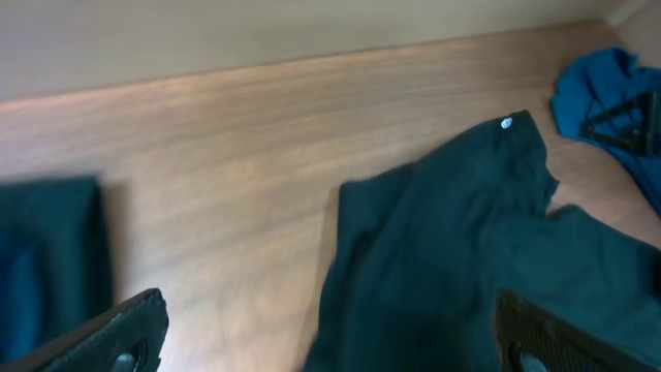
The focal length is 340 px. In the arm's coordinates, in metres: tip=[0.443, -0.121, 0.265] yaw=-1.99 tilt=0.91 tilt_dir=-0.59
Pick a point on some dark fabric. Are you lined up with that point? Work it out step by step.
Dark fabric: at (52, 210)
Spot straight below the gripper: (269, 331)
Gap right in the image ≈ -0.196 m
Gap up in the image ≈ 0.089 m
Image right, in the arm's axes = (cos(yaw), sin(yaw)) = (cos(-1.99), sin(-1.99)) = (-0.407, -0.913)
Image up, in the arm's axes = (-sin(yaw), cos(yaw)) = (0.913, -0.407)
Move = gap right × image right + gap up × image up = -0.196 × (-0.407, -0.913) + 0.089 × (0.913, -0.407) = (0.161, 0.143) m
Target = tip + move = (0.443, -0.121) + (0.161, 0.143) = (0.604, 0.022) m
Length of the move = √(0.161² + 0.143²) = 0.215 m
Lined up (within 0.02 m)? 0.215 ≥ 0.02, so no
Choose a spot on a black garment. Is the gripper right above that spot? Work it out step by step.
Black garment: at (450, 238)
Spot straight below the gripper: (269, 331)
Gap right in the image ≈ 0.210 m
Gap up in the image ≈ 0.110 m
Image right, in the arm's axes = (cos(yaw), sin(yaw)) = (cos(-1.99), sin(-1.99)) = (-0.407, -0.913)
Image up, in the arm's axes = (-sin(yaw), cos(yaw)) = (0.913, -0.407)
Move = gap right × image right + gap up × image up = 0.210 × (-0.407, -0.913) + 0.110 × (0.913, -0.407) = (0.015, -0.237) m
Target = tip + move = (0.443, -0.121) + (0.015, -0.237) = (0.458, -0.358) m
Length of the move = √(0.015² + (-0.237)²) = 0.237 m
Lined up (within 0.02 m)? 0.237 ≥ 0.02, so no
